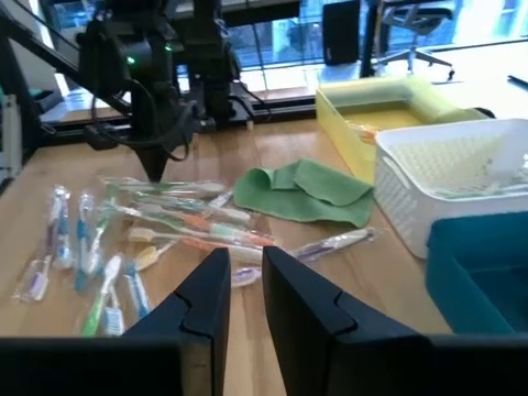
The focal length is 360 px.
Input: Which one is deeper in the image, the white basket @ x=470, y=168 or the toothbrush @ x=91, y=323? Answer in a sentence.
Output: From the camera's viewpoint, the farther of the toothbrush @ x=91, y=323 and the white basket @ x=470, y=168 is the white basket.
